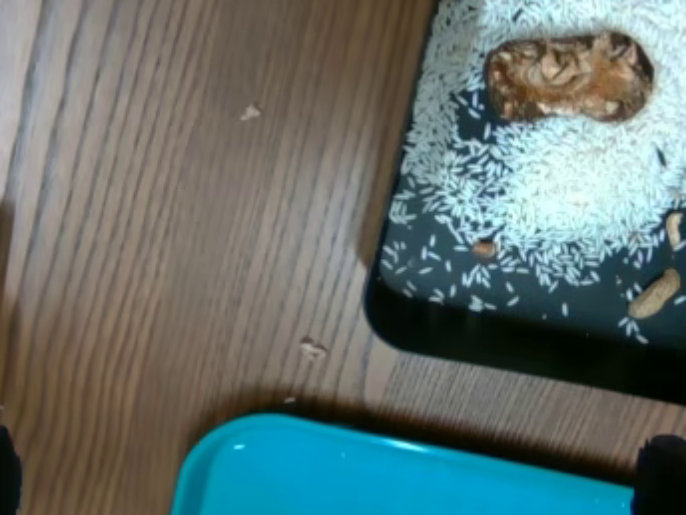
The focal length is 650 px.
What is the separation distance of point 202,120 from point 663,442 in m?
0.24

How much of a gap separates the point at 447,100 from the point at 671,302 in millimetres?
145

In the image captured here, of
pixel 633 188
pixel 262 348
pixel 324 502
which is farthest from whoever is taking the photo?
pixel 324 502

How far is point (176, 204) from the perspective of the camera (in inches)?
11.74

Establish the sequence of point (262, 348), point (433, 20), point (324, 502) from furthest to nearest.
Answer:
point (324, 502) > point (262, 348) > point (433, 20)

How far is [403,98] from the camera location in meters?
0.28

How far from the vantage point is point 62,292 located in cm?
31.2

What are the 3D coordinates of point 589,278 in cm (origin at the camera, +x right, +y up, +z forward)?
(11.5, -1.0, 30.7)

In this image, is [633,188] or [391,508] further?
[391,508]

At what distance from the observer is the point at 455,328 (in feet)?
1.01

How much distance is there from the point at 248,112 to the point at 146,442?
179 millimetres

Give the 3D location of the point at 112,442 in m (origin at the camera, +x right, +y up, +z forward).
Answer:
(-0.120, -0.096, 0.338)

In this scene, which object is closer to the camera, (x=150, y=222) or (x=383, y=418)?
(x=150, y=222)

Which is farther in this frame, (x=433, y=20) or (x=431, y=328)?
(x=431, y=328)

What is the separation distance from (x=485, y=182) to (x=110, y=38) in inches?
6.96

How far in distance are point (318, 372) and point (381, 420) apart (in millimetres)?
42

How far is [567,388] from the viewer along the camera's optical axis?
327 millimetres

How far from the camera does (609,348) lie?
31.5 cm

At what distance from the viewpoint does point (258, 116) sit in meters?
0.29

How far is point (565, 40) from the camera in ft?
0.87

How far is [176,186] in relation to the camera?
0.29 meters

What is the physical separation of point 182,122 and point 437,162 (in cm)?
11.6

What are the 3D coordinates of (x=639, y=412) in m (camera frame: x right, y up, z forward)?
(0.149, -0.078, 0.332)
